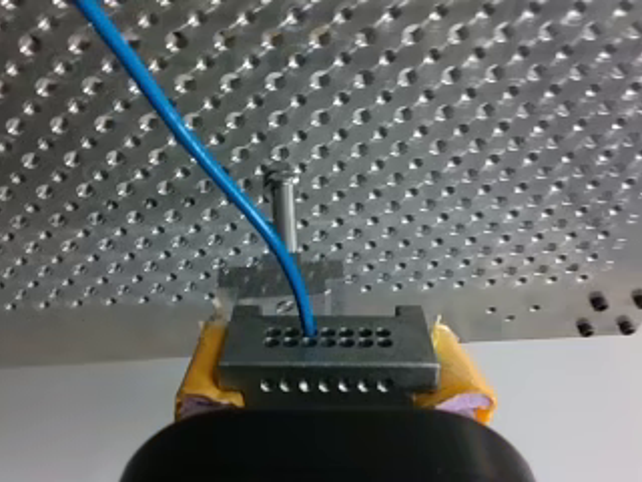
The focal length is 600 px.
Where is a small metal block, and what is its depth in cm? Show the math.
Position in the image: (368, 362)
Endpoints: (223, 355), (434, 355)
Apparent span = 434 - 223 = 211 px
Physical span ≈ 3.9 cm
Distance = focal length · physical span / apparent span = 600 · 3.9 / 211 = 11.1 cm
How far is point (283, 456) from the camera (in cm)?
7.6
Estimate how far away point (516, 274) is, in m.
0.388
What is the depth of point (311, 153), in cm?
30.8
